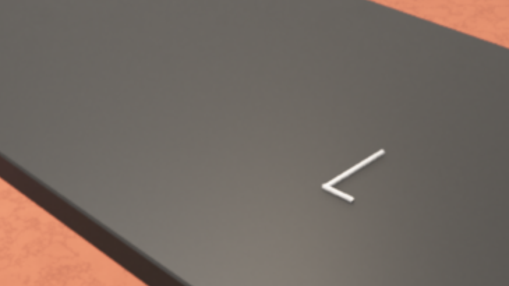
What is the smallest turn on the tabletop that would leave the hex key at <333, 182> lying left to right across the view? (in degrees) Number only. 48
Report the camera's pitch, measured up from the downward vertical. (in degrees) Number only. 60
